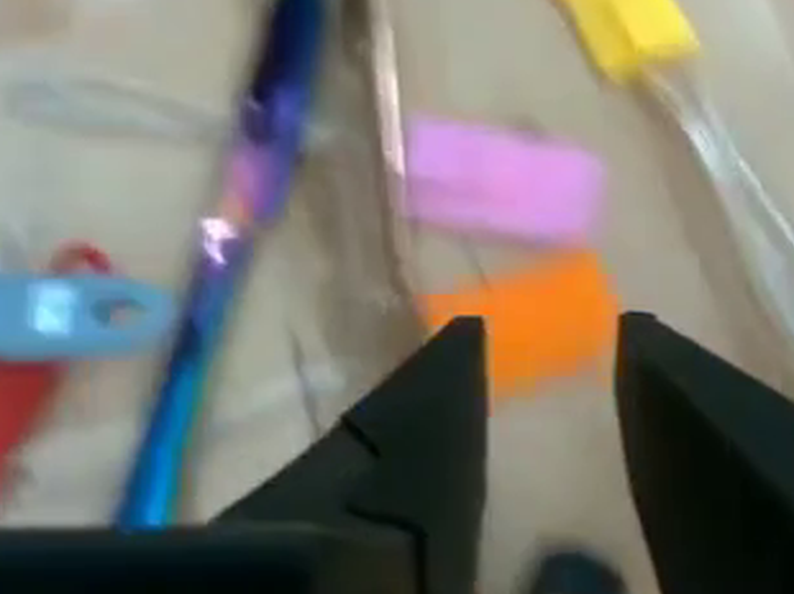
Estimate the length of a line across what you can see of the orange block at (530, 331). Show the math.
Physical size ≈ 3.3 cm
Endpoints: (509, 271), (547, 377)
Size in pixels = √((547 − 509)² + (377 − 271)²) = 113 px
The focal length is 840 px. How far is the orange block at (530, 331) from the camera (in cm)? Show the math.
Distance from the camera = focal length × physical size / size in pixels = 840 × 3.3 / 113 = 24.5 cm
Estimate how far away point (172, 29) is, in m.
0.28
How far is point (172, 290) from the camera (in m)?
0.24
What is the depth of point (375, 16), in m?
0.28
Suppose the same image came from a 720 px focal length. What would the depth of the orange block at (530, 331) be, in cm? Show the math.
Distance from the camera = focal length × physical size / size in pixels = 720 × 3.3 / 113 = 21.0 cm
